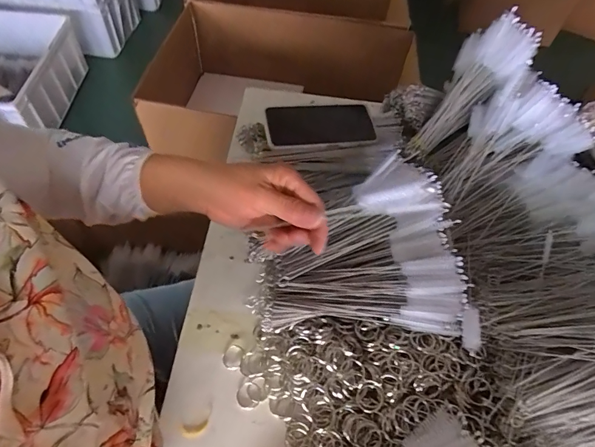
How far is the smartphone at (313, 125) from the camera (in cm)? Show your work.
Opposite edges: (267, 128), (373, 123)
Actual span across the line of sight ≈ 16.1 cm
Apparent span = √((373 - 267)² + (128 - 123)²) = 106 px
Focal length ≈ 380 px
Depth = focal length × actual span / apparent span = 380 × 16.1 / 106 = 57.7 cm
